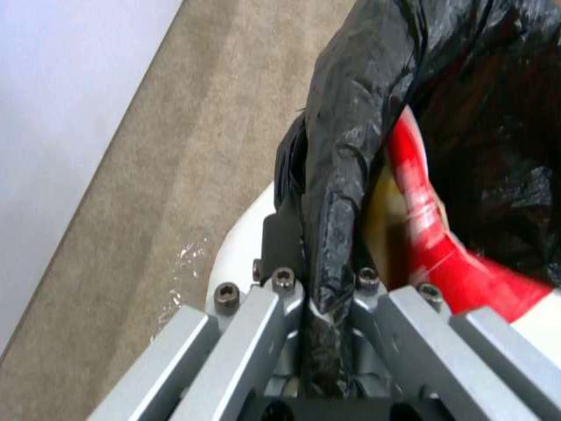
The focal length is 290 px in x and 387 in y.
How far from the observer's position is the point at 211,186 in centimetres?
59.2

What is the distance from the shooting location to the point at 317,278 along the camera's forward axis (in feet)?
0.315

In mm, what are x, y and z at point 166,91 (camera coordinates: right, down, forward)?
(-262, -207, 657)

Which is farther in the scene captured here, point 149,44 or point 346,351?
point 149,44

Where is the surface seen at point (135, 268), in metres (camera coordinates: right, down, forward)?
(-0.253, 0.076, 0.501)

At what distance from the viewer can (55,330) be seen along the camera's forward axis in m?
0.443

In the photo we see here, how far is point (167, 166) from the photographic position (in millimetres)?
587

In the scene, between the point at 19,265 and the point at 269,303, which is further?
the point at 19,265

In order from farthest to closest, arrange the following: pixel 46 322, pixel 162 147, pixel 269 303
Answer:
pixel 162 147 → pixel 46 322 → pixel 269 303

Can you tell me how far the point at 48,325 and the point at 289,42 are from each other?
29.28 inches

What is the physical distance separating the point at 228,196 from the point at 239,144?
0.106 m

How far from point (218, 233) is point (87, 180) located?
0.250 meters

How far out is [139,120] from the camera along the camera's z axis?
613 millimetres

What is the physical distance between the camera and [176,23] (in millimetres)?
747

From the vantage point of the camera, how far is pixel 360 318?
94mm

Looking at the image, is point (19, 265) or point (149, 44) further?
point (149, 44)

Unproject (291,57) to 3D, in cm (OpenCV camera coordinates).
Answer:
(3.4, -32.6, 80.8)

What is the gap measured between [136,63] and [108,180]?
7.78 inches

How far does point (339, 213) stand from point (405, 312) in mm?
33

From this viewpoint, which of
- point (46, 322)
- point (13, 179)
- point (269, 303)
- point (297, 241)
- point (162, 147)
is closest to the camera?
point (269, 303)

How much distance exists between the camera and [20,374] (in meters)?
0.415

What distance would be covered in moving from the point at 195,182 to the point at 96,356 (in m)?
0.282

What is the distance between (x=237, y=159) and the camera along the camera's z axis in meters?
0.631
